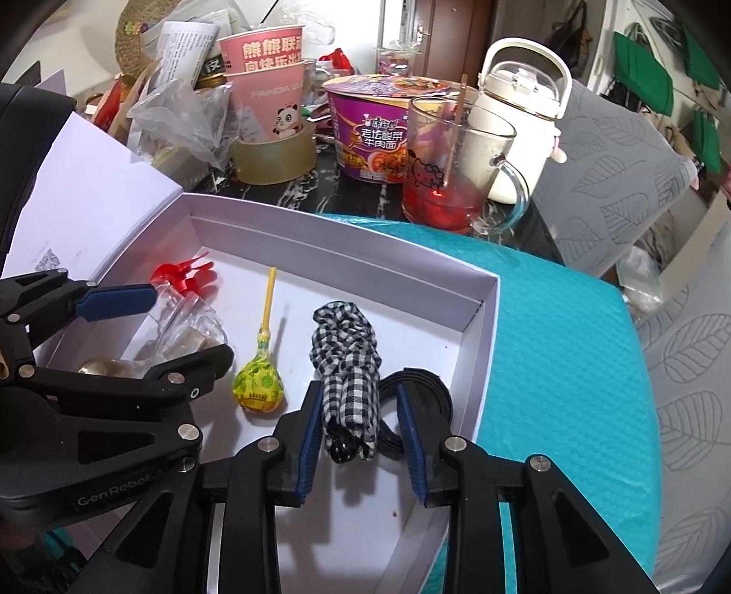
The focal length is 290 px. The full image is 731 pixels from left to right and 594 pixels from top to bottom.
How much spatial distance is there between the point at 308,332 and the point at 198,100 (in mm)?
218

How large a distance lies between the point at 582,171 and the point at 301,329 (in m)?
0.59

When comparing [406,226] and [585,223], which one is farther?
[585,223]

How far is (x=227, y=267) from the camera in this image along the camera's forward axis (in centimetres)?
19.8

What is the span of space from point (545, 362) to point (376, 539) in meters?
0.15

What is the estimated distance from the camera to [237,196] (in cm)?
27.7

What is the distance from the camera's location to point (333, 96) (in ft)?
0.76

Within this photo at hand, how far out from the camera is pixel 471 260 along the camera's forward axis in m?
0.21

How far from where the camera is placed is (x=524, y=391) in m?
0.15

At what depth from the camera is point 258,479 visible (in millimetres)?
59

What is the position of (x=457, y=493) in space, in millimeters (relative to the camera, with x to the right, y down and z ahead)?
(24, 51, 59)

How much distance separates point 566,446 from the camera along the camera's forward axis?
0.427ft

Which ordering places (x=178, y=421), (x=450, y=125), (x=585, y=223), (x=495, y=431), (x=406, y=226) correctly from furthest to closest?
(x=585, y=223)
(x=406, y=226)
(x=450, y=125)
(x=495, y=431)
(x=178, y=421)

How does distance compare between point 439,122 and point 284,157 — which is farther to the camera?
point 284,157

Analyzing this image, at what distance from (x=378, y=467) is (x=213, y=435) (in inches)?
3.65

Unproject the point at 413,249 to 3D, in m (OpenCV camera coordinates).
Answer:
(0.025, -0.025, 0.145)

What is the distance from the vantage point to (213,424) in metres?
0.13

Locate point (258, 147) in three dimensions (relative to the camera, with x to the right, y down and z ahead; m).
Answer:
(-0.111, -0.160, 0.258)

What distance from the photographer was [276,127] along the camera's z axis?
249mm

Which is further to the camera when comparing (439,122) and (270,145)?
(270,145)

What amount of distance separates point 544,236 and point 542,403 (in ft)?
0.66

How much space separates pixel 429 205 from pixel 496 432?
0.581 feet

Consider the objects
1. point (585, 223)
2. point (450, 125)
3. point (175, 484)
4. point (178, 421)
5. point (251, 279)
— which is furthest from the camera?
point (585, 223)
